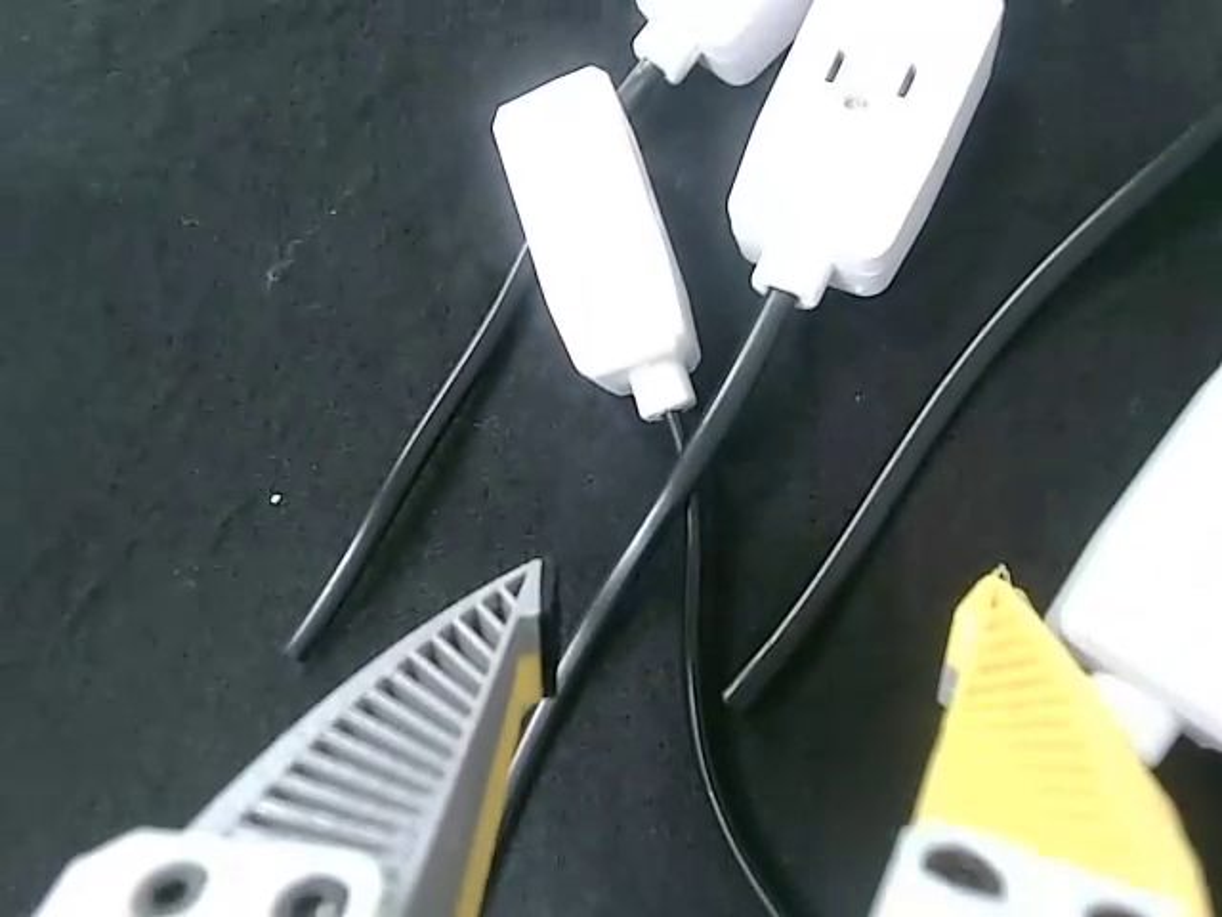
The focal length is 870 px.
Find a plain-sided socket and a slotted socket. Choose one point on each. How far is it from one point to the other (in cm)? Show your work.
Plain-sided socket: pixel (594, 239), depth ≈ 14.1 cm
Slotted socket: pixel (871, 136), depth ≈ 13.9 cm
Gap in the image plane ≈ 4.7 cm
Depth gap = 14.1 − 13.9 = 0.2 cm
Straight-line distance = √(gap in the image plane² + depth gap²) = √(4.7² + 0.2²) = 4.7 cm
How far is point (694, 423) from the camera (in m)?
0.15
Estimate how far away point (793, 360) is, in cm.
15.5
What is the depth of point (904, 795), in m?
0.14
